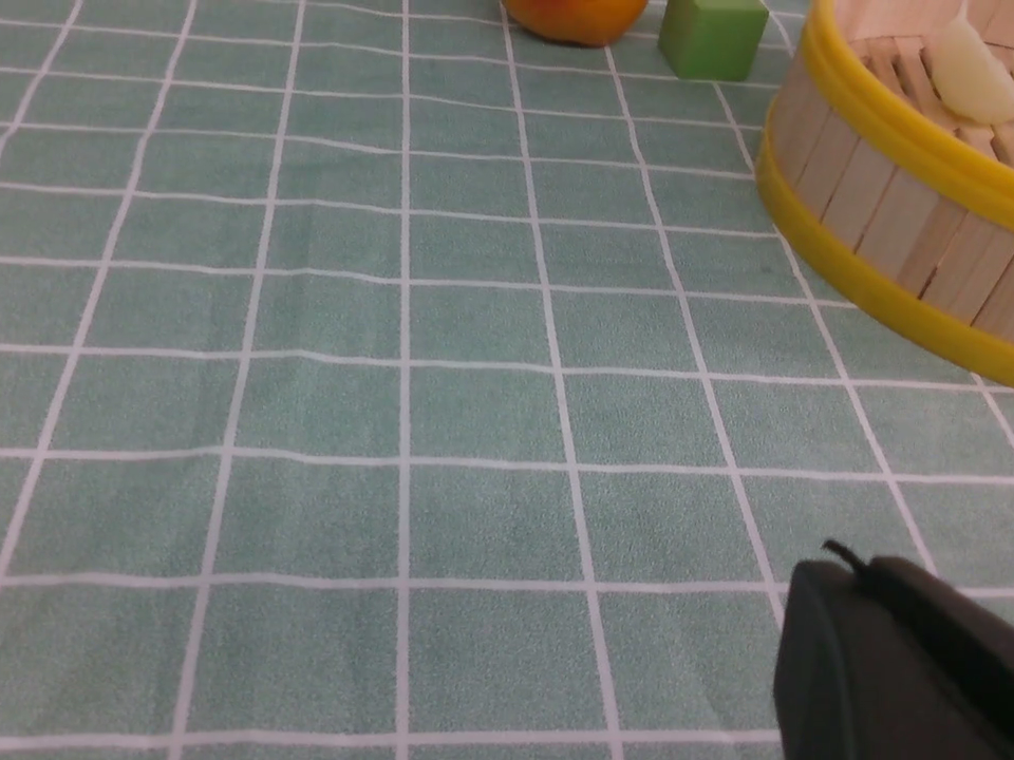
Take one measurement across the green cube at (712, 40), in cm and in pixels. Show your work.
Physical size ≈ 4.6 cm
Opposite edges: (659, 40), (759, 40)
Apparent size = 759 - 659 = 100 px
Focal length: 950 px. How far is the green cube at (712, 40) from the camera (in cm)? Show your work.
Depth = focal length × physical size / apparent size = 950 × 4.6 / 100 = 43.7 cm
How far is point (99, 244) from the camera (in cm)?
31.4
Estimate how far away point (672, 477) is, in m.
0.271
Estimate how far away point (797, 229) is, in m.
0.354
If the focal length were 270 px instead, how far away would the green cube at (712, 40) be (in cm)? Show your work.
Depth = focal length × physical size / apparent size = 270 × 4.6 / 100 = 12.4 cm
